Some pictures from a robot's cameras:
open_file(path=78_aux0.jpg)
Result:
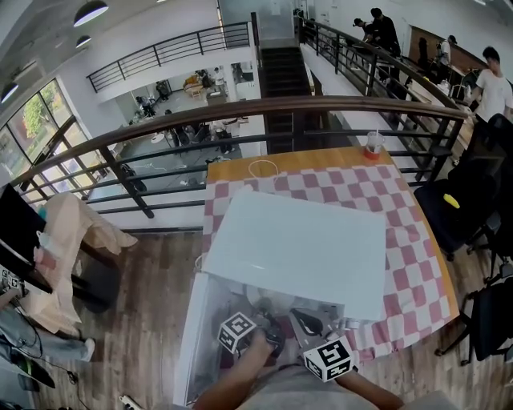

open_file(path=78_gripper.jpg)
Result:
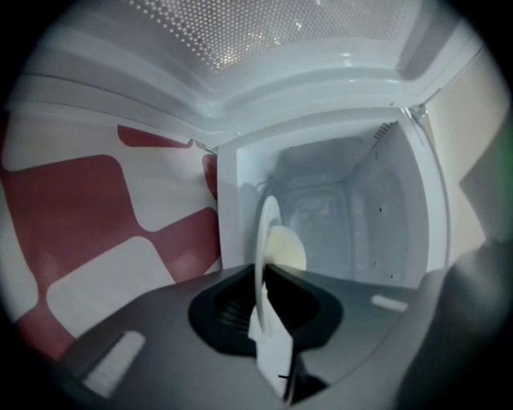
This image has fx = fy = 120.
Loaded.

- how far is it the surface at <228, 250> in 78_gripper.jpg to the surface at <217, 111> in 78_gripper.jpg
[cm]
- 13.3 cm
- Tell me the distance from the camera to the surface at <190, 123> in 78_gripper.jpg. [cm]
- 8.4 cm
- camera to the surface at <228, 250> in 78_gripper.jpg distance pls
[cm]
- 12.4 cm
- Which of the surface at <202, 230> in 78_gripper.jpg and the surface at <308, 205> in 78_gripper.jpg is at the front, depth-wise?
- the surface at <202, 230> in 78_gripper.jpg
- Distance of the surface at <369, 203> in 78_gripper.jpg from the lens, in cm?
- 19.2 cm
